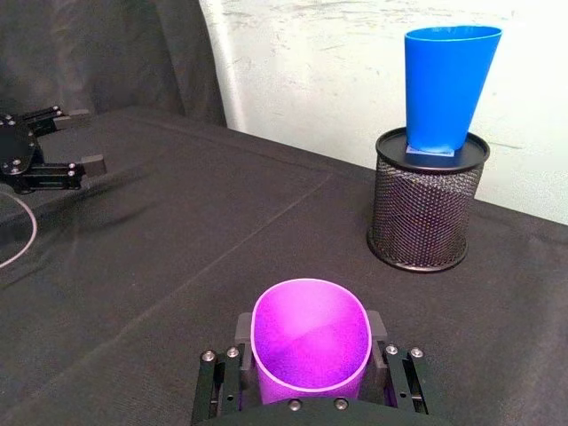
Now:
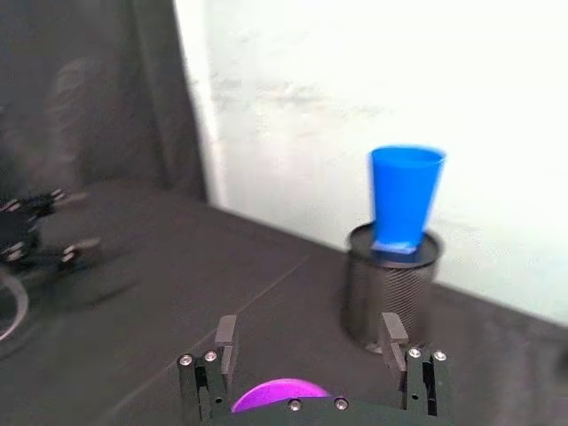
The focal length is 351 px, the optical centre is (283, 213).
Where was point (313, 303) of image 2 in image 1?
[335, 222]
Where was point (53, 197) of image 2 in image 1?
[50, 113]
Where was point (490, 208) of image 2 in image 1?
[542, 119]
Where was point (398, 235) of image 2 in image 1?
[436, 138]
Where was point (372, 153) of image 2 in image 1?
[404, 35]
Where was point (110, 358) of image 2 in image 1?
[123, 277]
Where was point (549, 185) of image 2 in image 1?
out of view
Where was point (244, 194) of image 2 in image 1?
[264, 121]
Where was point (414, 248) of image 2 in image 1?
[452, 154]
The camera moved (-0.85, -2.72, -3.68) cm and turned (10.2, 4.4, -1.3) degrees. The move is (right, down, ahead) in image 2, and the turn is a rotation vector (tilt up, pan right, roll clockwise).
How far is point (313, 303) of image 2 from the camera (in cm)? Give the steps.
Match in image 1: (335, 222)
Lens distortion: small
Without the rotation = (335, 222) rotated by (-10.2, -4.4, 1.3) degrees = (308, 286)
Parallax in y = 286 − 303 = -17 px
Pixels from centre = 286 − 213 = 73 px
Depth = (focal length × move down − pixels from centre × move ahead) ÷ parallax = (351 × (-2.72) − 73 × (-3.68)) ÷ (-17) = (-954.72 − (-268.64)) ÷ (-17) = -686.08 ÷ (-17) = 40.4 cm
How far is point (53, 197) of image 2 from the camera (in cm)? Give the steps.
Match in image 1: (50, 113)
Lens distortion: small
Without the rotation = (50, 113) rotated by (-10.2, -4.4, 1.3) degrees = (20, 169)
Parallax in x = 20 − 53 = -33 px
Pixels from centre = 20 − 283 = -263 px
Depth = (focal length × move right − pixels from centre × move ahead) ÷ parallax = (351 × (-0.85) − (-263) × (-3.68)) ÷ (-33) = (-298.35 − 967.84) ÷ (-33) = -1266.19 ÷ (-33) = 38.4 cm
